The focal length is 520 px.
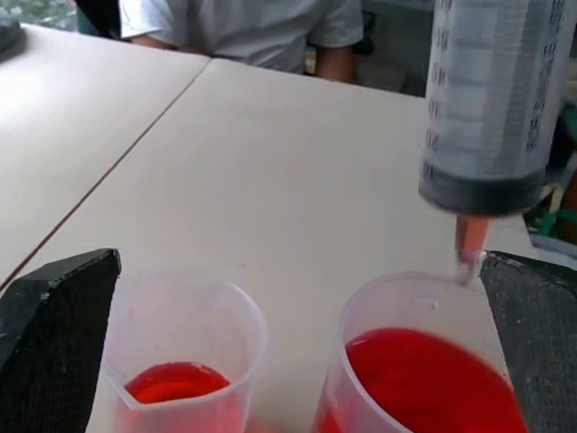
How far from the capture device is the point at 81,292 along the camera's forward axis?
0.263 feet

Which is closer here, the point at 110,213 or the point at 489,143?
the point at 489,143

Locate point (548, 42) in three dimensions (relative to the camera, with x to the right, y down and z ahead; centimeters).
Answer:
(7.5, -5.0, 15.6)

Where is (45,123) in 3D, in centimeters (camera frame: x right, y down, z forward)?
(-24.9, -9.6, 51.7)

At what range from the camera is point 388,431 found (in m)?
0.18

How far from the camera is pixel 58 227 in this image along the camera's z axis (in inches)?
15.51

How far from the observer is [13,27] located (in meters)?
0.66

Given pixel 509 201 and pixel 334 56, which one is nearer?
pixel 509 201

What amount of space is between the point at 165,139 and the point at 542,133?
413mm

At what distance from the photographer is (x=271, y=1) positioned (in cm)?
100.7

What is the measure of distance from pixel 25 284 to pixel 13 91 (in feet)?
1.90

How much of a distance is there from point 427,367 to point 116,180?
0.32 metres

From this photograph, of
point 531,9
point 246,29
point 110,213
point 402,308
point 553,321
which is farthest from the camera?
point 246,29

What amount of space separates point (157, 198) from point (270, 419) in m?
0.23

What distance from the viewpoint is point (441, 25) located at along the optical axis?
0.538ft

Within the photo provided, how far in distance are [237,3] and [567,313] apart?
3.293ft

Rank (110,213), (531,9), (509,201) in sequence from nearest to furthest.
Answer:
(531,9) < (509,201) < (110,213)

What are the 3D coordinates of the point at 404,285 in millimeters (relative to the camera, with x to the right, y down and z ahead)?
(53, 32, 244)

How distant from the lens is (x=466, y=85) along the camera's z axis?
0.541 ft

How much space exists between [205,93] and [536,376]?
59.4 cm

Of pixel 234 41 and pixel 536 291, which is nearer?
pixel 536 291

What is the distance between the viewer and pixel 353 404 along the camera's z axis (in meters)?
0.19

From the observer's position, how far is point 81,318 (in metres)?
0.08
